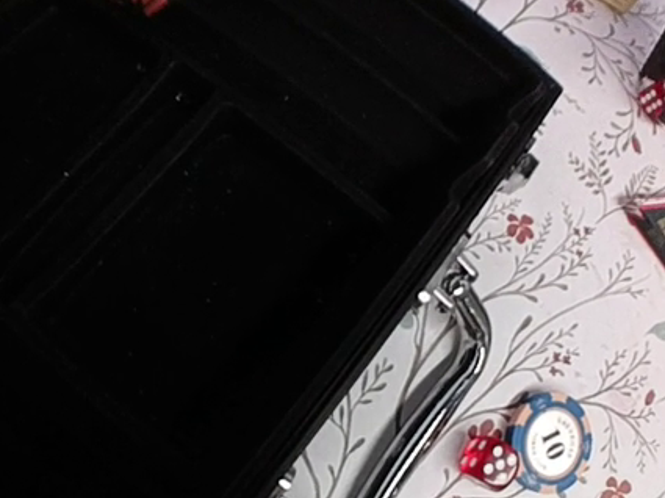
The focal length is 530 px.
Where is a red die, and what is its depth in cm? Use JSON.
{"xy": [490, 461], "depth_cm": 17.4}
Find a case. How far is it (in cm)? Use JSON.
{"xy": [188, 209], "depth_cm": 17.2}
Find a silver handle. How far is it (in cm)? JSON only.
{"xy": [376, 487], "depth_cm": 17.0}
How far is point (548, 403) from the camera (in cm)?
19.1
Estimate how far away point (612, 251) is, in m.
0.22
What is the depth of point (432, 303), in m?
0.19
